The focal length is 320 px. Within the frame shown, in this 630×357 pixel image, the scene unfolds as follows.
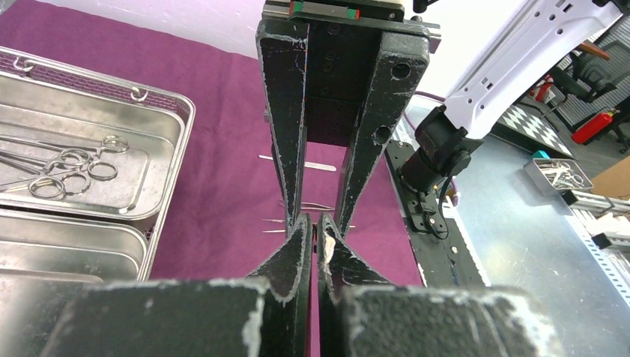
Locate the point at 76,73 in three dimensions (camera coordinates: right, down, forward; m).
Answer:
(-0.264, -0.116, 0.359)

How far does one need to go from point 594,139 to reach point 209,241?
14.313 ft

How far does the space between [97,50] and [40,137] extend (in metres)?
0.196

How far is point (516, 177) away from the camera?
73.2 cm

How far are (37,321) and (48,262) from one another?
0.051 meters

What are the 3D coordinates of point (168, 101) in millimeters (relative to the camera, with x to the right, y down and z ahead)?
(-179, -94, 396)

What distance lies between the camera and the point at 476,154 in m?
0.730

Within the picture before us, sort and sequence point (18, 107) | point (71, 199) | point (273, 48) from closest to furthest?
1. point (273, 48)
2. point (71, 199)
3. point (18, 107)

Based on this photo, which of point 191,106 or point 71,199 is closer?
point 71,199

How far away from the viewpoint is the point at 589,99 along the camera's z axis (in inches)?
122.70

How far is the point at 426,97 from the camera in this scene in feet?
2.637

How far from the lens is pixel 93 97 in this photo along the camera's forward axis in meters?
0.375

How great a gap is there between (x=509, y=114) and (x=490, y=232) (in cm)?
41.6

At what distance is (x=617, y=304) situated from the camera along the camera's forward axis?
0.577 meters

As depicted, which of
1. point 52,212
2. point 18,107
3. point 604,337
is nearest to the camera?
point 52,212

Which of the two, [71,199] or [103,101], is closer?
[71,199]

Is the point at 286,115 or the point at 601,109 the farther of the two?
the point at 601,109

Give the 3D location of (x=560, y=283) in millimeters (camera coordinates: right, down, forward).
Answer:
(431, 183, 555)

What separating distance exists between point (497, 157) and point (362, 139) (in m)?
0.722

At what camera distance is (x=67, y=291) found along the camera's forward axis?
0.281m

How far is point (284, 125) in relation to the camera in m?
0.159

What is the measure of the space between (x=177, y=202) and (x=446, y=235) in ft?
1.305

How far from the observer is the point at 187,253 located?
0.348 m
